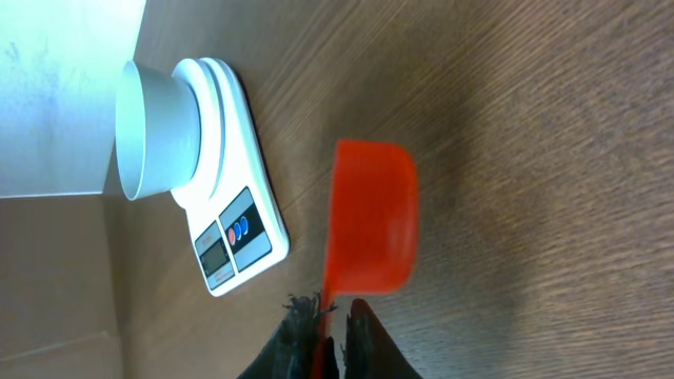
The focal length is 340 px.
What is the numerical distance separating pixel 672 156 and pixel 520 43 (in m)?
0.07

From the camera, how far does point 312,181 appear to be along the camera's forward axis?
242 millimetres

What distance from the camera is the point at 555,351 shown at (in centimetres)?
13.1

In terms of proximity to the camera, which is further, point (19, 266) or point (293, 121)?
point (19, 266)

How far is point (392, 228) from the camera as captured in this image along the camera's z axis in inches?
4.21

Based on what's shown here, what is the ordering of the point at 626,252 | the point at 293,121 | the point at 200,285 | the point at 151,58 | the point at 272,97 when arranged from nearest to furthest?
1. the point at 626,252
2. the point at 293,121
3. the point at 272,97
4. the point at 200,285
5. the point at 151,58

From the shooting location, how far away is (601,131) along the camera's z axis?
11.8 centimetres

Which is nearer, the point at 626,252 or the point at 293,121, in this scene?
the point at 626,252

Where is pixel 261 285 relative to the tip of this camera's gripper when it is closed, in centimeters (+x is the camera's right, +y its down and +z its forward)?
(-6.4, 5.1, 20.8)

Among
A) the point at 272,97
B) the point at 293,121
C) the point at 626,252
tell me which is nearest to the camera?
the point at 626,252

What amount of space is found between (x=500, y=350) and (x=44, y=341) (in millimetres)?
1054

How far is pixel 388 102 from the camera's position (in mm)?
188

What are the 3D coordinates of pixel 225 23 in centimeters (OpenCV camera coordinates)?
(-10.8, -16.6, 34.1)

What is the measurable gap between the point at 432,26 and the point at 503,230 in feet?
0.33

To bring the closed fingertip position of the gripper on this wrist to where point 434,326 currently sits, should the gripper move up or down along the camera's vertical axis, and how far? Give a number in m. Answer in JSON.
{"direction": "down", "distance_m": 0.035}

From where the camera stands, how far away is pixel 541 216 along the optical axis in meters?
0.13

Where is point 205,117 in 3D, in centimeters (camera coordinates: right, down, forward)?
(-10.7, -6.0, 28.6)

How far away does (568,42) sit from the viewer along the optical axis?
124 millimetres

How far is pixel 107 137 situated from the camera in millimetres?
840

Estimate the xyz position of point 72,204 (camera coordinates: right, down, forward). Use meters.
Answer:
(-0.763, 0.045, 0.986)

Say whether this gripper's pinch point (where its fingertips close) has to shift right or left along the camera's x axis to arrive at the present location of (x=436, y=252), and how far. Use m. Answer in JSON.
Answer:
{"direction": "right", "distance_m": 0.051}

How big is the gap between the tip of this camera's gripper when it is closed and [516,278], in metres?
0.09

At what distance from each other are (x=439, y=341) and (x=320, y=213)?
0.11 m

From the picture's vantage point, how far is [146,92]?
260mm

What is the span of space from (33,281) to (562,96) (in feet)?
3.74

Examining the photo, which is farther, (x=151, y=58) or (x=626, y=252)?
(x=151, y=58)

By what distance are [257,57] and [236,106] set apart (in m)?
0.05
